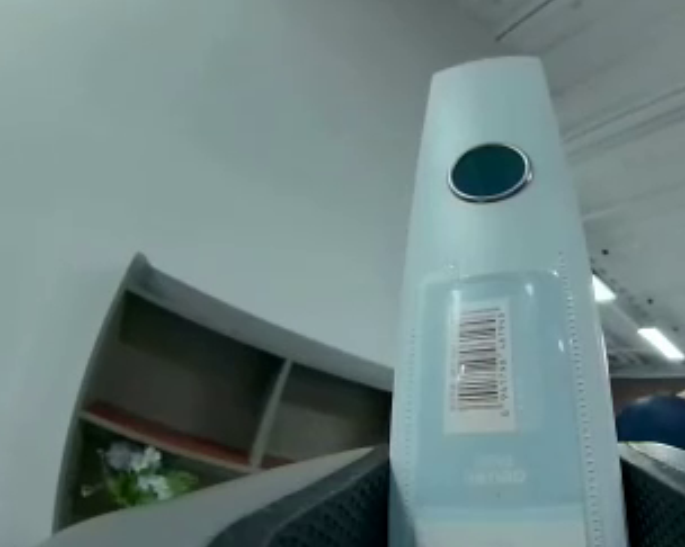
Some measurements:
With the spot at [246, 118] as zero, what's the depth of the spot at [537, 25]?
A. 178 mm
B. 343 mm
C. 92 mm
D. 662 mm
B
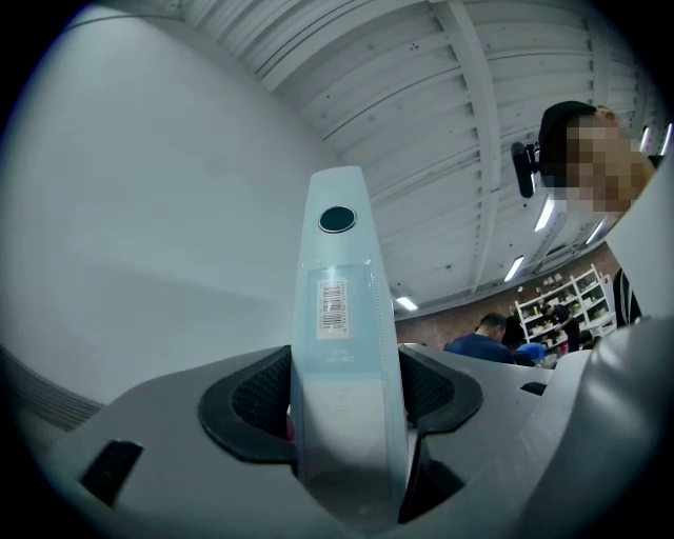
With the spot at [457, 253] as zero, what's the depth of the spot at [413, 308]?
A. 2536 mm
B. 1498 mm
B
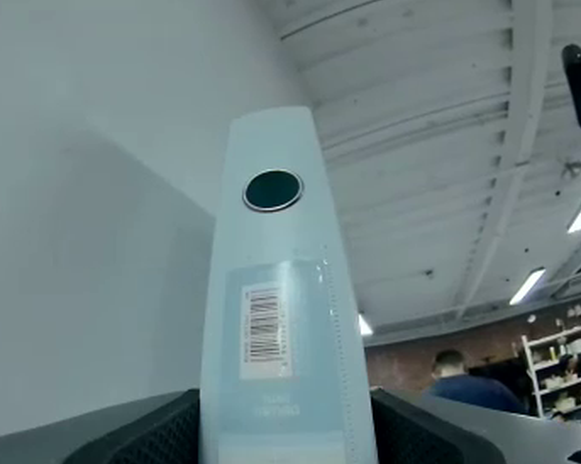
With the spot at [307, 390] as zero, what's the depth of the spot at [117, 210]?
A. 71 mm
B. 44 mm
A
